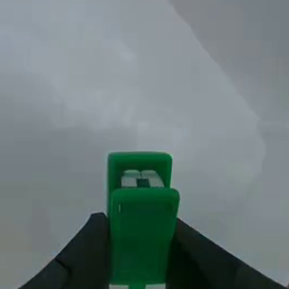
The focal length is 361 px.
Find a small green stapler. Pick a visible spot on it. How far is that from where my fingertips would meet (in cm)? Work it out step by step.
Where the fingertips would meet: at (137, 229), depth ≈ 10.9 cm
Small green stapler: at (139, 222), depth ≈ 9.0 cm
Forward = object depth - fingertip depth = 9.0 - 10.9 = -1.9 cm
Right of the fingertips ≈ -0.1 cm
Down from the fingertips ≈ -0.5 cm
Distance = √(forward² + right² + down²) = √((-1.9)² + (-0.1)² + (-0.5)²) = 2.0 cm
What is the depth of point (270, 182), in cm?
17.6
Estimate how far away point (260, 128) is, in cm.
17.1
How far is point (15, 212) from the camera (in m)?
0.150
